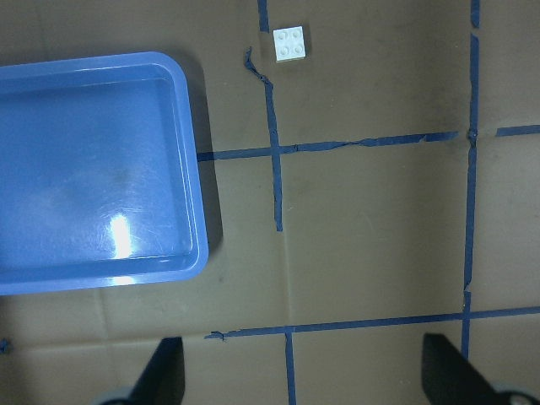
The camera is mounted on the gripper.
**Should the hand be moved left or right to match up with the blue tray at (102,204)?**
left

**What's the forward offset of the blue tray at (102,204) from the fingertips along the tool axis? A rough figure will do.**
The blue tray at (102,204): 33 centimetres.

